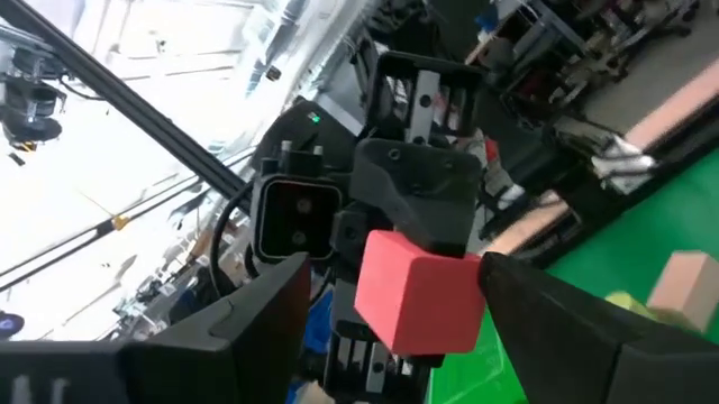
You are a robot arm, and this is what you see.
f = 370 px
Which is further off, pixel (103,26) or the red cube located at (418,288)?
That's pixel (103,26).

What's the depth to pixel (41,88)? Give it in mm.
Its depth is about 1823 millimetres.

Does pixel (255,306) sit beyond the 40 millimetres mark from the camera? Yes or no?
Yes.

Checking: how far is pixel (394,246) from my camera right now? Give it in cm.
11.3 centimetres from the camera.

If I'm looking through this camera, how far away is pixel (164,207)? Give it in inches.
127.4 inches or so.

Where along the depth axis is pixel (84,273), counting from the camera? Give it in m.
Pixel (84,273) sits about 2.984 metres away.

